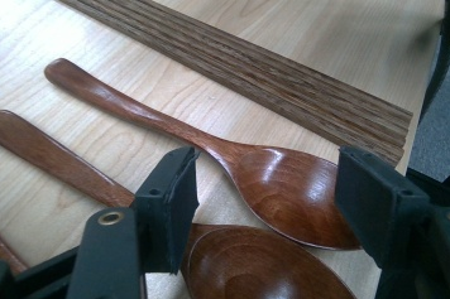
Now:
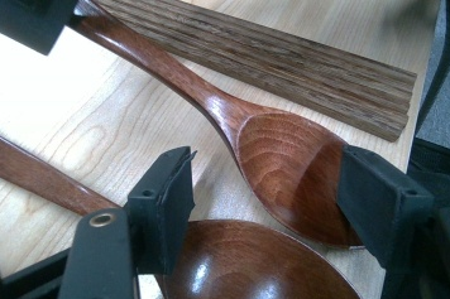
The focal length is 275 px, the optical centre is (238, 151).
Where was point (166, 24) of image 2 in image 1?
[192, 44]
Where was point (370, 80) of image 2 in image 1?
[373, 114]
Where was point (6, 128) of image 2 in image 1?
[40, 126]
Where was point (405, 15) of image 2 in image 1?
[405, 58]
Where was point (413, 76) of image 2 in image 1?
[410, 114]
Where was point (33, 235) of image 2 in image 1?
[64, 228]
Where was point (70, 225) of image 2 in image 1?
hidden
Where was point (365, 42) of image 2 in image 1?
[370, 79]
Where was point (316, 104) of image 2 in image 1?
[325, 131]
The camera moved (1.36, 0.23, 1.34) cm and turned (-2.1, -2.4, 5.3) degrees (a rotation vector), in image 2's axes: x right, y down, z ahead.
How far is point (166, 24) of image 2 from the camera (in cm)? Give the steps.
Match in image 1: (192, 44)
Lens distortion: small
Without the rotation = (192, 44) rotated by (2.1, 2.4, -5.3) degrees = (193, 37)
Shift in x = 193 − 166 = 27 px
Pixels from centre = 193 − 238 = -45 px
Depth = (focal length × move right − pixels from centre × move ahead) ÷ shift = (275 × 1.36 − (-45) × 1.34) ÷ 27 = (374 − (-60.3)) ÷ 27 = 434.3 ÷ 27 = 16.1 cm
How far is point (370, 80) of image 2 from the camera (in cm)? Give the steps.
Match in image 1: (373, 114)
Lens distortion: small
Without the rotation = (373, 114) rotated by (2.1, 2.4, -5.3) degrees = (384, 90)
Shift in x = 384 − 370 = 14 px
Pixels from centre = 384 − 238 = 146 px
Depth = (focal length × move right − pixels from centre × move ahead) ÷ shift = (275 × 1.36 − 146 × 1.34) ÷ 14 = (374 − 195.64) ÷ 14 = 178.36 ÷ 14 = 12.7 cm
